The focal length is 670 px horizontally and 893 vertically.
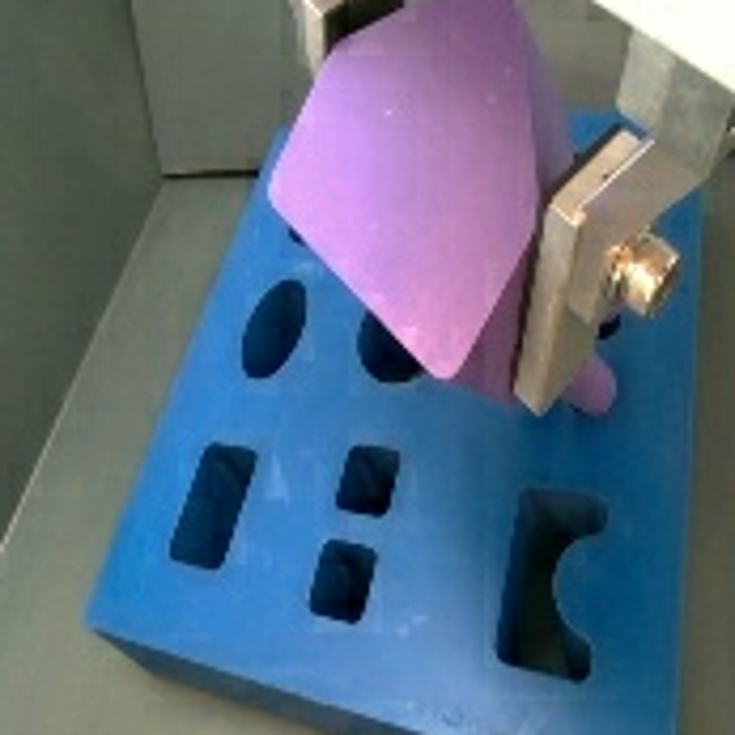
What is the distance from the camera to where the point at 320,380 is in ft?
0.976

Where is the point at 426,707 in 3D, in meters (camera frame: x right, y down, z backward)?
(0.020, 0.085, -0.219)

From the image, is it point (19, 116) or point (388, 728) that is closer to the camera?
point (388, 728)

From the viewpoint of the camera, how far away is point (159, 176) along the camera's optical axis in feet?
1.616

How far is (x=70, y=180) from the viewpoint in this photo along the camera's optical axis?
43.7 centimetres

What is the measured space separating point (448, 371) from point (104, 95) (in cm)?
41.6

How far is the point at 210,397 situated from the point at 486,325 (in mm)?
217

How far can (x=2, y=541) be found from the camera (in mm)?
384

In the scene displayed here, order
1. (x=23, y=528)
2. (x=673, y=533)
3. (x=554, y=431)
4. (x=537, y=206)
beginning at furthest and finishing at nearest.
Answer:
(x=23, y=528) → (x=554, y=431) → (x=673, y=533) → (x=537, y=206)

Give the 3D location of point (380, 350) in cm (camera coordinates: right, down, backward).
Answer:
(0.6, -0.6, -31.9)

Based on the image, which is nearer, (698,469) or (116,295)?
(698,469)

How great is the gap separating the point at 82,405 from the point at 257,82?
0.191 meters

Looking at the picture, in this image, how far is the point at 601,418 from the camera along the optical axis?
0.804ft

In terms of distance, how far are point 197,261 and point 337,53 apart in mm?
317

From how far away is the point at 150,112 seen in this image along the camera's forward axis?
1.598 ft

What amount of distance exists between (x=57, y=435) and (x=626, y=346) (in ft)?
1.083

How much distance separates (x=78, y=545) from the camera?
1.200 ft

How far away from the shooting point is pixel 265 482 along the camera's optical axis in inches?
11.07

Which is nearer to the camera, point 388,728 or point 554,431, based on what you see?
point 388,728

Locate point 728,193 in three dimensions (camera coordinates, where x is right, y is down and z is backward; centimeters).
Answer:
(18.6, -6.7, -33.4)

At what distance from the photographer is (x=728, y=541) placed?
0.258 metres

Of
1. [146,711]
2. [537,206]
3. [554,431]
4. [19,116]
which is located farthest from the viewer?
[19,116]

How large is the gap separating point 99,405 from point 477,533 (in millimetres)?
265
